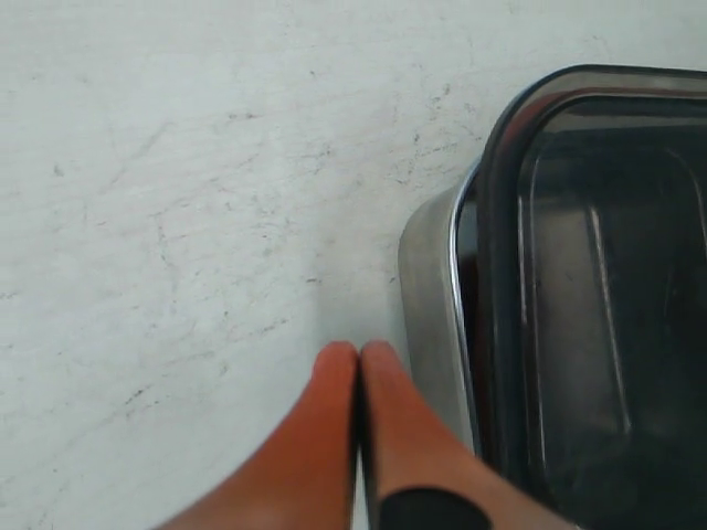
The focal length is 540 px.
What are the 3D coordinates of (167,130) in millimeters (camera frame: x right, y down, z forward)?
(-66, -39, 195)

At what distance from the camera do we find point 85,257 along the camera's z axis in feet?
0.596

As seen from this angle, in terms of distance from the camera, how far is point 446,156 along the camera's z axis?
23.6 cm

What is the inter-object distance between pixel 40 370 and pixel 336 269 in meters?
0.104

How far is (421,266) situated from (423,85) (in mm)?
90

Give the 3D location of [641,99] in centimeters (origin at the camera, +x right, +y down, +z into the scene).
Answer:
(9.3, -4.5, 17.7)

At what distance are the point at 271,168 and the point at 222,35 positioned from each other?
0.053 meters

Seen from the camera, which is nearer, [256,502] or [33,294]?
[256,502]

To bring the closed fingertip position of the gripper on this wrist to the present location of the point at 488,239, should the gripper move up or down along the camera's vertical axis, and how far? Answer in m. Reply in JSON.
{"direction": "up", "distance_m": 0.032}

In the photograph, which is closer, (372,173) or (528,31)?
(372,173)

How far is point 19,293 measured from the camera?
0.174 meters

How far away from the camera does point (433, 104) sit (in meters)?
0.237

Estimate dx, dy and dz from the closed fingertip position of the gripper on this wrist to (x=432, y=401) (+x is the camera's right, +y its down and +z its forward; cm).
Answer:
(2.6, 2.5, 7.3)

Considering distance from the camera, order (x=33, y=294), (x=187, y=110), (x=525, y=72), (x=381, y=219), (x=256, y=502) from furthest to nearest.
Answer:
(x=525, y=72) → (x=381, y=219) → (x=187, y=110) → (x=33, y=294) → (x=256, y=502)

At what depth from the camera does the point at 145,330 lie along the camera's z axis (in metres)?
0.186

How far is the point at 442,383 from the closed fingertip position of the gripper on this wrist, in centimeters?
6.5

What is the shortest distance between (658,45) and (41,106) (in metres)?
0.292

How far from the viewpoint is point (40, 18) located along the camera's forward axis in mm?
184

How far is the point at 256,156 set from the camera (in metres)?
0.206

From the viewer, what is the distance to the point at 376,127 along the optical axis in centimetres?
22.5

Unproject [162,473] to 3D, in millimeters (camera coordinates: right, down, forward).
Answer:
(-63, 78, 183)

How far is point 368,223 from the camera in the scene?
220mm

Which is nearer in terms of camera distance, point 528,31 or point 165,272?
point 165,272

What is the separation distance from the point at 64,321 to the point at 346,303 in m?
0.097

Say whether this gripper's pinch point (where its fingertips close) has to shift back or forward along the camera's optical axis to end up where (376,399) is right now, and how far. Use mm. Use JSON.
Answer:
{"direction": "back", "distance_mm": 29}

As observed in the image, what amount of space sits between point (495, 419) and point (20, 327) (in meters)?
0.147

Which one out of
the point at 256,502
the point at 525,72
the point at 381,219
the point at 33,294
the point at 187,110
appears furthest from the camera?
the point at 525,72
